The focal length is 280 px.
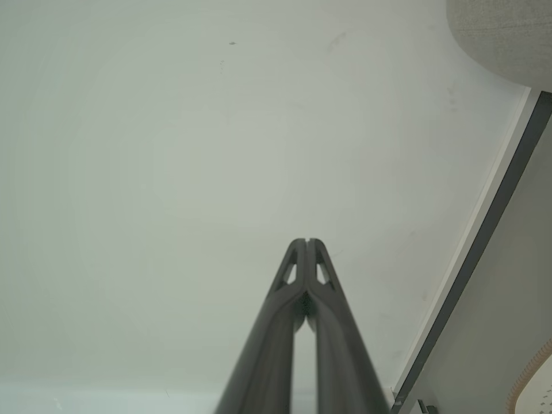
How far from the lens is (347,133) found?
0.525 meters

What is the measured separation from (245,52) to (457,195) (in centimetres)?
50.2

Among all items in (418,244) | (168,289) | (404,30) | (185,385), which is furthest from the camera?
(185,385)

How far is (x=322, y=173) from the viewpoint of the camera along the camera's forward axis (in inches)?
22.13

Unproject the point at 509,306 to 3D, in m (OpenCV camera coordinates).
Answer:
(0.507, 0.215, 0.530)

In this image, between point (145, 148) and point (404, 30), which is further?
point (145, 148)

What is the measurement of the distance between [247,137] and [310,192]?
16.3 centimetres

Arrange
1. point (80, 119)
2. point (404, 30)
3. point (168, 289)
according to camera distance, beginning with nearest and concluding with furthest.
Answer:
point (404, 30) → point (80, 119) → point (168, 289)

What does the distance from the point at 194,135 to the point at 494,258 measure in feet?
2.326

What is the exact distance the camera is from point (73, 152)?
0.565m

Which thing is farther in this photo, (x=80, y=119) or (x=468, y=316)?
(x=468, y=316)

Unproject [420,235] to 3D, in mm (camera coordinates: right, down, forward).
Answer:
(335, 65, 621)

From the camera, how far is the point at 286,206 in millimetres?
599

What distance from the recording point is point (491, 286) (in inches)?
23.30

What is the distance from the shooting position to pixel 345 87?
48.8cm

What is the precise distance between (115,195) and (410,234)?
0.640 meters

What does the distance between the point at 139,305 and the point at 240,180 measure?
0.452m

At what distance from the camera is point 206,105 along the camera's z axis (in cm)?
51.7

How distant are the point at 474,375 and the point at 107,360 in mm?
1039

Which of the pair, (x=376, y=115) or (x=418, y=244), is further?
(x=418, y=244)

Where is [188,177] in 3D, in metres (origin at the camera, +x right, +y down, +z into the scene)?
(-0.170, -0.057, 0.580)

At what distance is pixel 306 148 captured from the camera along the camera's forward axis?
1.775 feet

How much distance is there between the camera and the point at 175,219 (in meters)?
0.625
